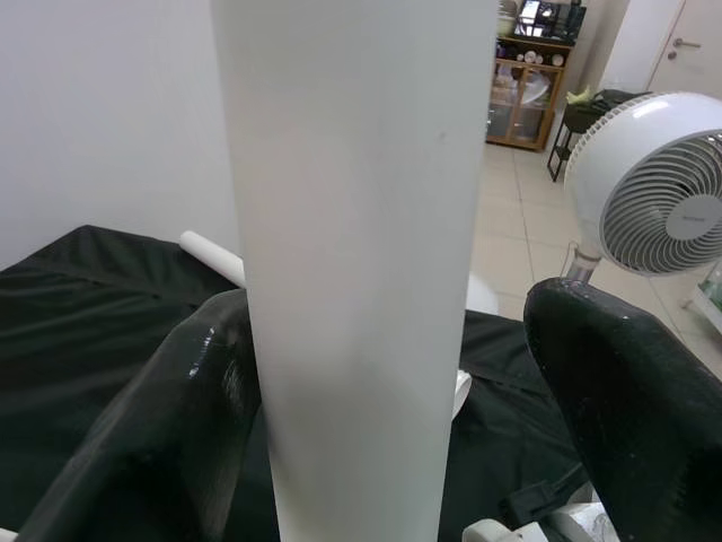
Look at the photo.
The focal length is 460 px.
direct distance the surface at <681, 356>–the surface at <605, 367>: 0.010 meters
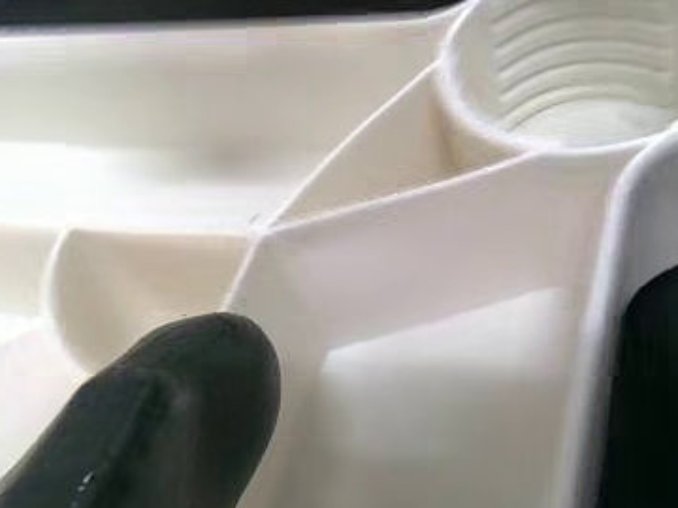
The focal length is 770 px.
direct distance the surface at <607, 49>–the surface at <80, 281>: 0.102 meters
